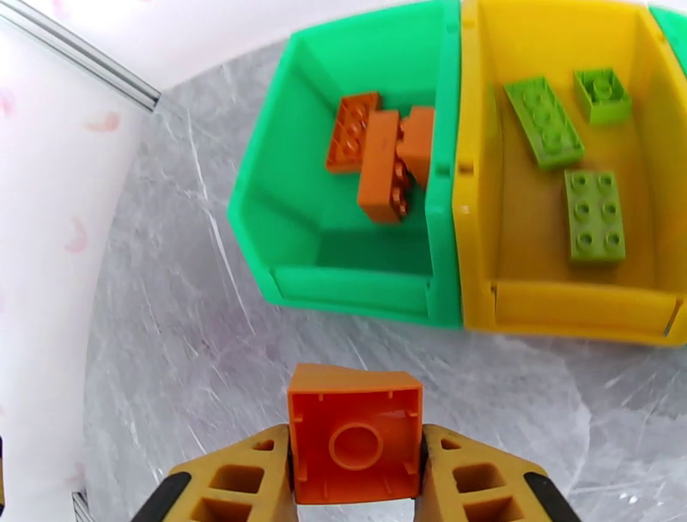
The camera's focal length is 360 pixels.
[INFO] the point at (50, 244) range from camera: 398 millimeters
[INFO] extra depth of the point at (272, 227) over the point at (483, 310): 58 millimeters
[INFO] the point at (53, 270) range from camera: 405 millimeters
